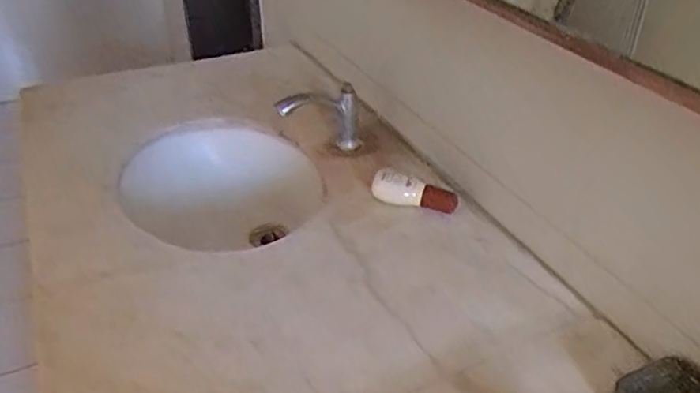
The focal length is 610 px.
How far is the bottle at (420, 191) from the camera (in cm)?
88.1
